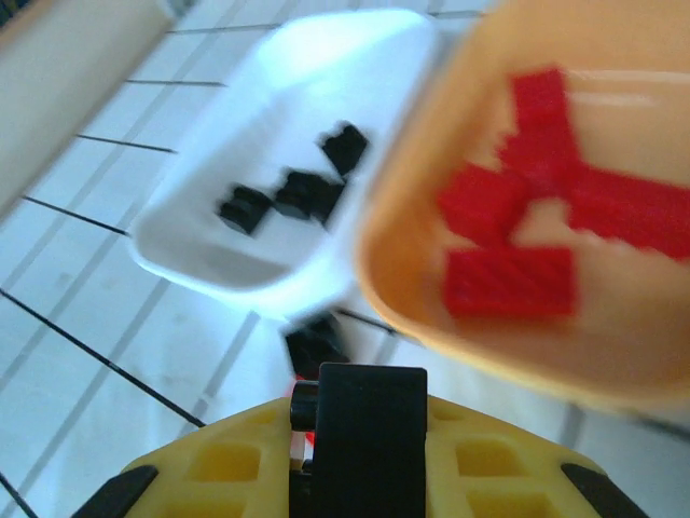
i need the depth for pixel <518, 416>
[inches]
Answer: About 8.1 inches.
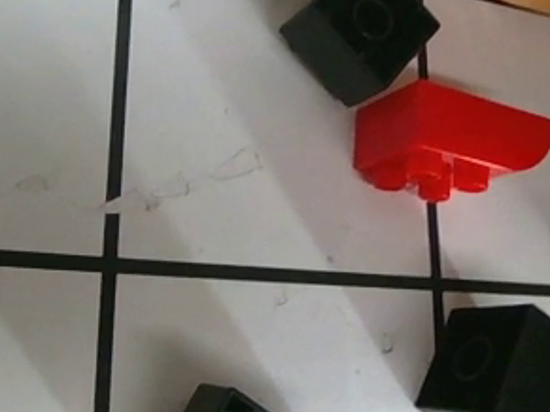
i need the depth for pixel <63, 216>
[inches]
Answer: About 7.2 inches.
